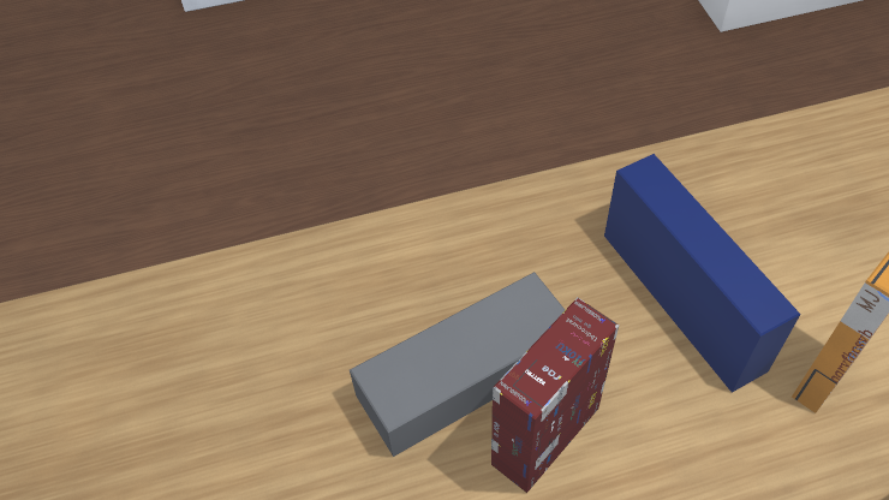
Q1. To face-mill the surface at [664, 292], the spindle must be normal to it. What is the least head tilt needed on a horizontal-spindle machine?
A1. ~0°

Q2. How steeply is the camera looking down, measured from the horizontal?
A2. ~54°

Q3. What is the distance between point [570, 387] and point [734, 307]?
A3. ~9.8 centimeters

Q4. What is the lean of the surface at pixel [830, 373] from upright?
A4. ~0°

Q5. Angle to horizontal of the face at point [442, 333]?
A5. ~0°

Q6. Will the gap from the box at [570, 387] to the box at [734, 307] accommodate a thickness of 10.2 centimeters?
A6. no

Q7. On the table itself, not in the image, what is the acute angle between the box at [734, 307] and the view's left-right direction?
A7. ~62°

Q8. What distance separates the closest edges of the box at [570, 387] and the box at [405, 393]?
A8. ~1.2 centimeters

